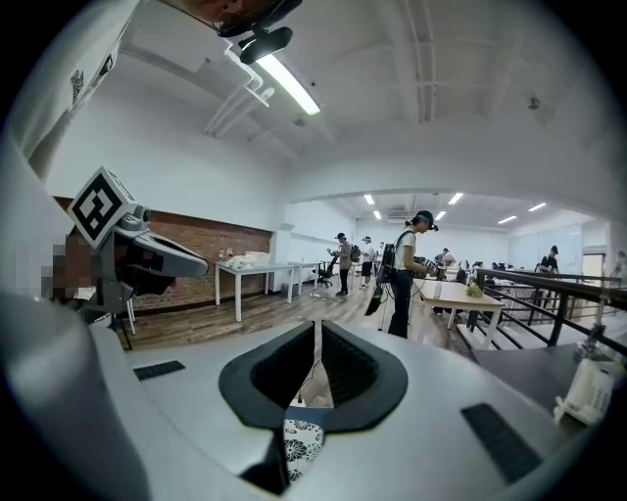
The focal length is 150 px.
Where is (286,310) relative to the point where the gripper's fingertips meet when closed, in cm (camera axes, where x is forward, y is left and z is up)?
(240.5, 49.9, -104.4)

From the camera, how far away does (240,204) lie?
2478mm

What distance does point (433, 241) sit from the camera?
5.041 metres

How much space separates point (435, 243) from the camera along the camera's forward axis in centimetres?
498.8

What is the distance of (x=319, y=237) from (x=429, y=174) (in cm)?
371.8

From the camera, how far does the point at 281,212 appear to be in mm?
3243

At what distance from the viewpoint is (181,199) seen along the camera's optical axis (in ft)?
5.342

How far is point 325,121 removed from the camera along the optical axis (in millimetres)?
2153

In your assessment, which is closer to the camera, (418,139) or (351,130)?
(418,139)

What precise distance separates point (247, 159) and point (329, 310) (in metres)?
3.316

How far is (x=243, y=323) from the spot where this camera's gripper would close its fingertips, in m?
2.252

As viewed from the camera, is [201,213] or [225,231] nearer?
[201,213]

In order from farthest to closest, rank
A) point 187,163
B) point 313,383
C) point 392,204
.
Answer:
point 392,204 > point 187,163 > point 313,383

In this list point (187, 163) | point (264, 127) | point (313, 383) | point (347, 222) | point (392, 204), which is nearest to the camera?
point (313, 383)

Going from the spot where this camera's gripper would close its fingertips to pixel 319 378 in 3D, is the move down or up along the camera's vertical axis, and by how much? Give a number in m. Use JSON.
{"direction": "down", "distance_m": 1.099}

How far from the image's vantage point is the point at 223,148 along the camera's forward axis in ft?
6.573

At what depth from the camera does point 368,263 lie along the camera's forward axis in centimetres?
437.0

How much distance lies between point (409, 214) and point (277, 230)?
4891 mm

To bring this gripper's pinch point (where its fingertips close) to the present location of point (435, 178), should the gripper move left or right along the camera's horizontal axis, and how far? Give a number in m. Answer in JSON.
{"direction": "right", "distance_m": 1.862}

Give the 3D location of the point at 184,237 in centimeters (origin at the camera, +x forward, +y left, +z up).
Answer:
(182.9, 199.7, 19.3)

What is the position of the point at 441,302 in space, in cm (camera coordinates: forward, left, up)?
(102.9, -112.4, -47.2)

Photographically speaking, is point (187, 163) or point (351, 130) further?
point (351, 130)

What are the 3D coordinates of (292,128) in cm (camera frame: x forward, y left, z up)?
(235.5, 42.9, 234.1)

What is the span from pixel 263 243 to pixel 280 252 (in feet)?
1.515

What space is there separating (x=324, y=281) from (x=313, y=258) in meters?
0.830

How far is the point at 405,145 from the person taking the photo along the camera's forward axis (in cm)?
195.9

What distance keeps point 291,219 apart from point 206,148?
2.210 m
